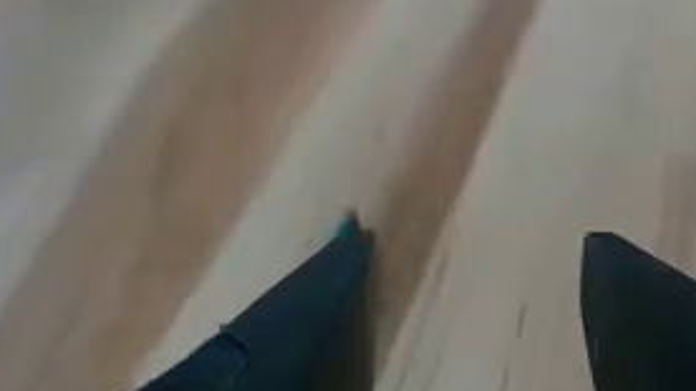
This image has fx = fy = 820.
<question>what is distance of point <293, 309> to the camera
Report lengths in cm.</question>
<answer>Point <293, 309> sits about 8.2 cm away.</answer>
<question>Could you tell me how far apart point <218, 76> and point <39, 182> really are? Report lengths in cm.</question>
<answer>That's roughly 5.1 cm.</answer>
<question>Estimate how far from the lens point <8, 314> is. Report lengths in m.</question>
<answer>Roughly 0.174 m from the viewpoint.</answer>
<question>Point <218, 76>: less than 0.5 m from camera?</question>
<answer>Yes.</answer>
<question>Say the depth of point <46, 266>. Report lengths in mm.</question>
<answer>About 181 mm.</answer>
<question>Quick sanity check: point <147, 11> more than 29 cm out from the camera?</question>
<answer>No.</answer>
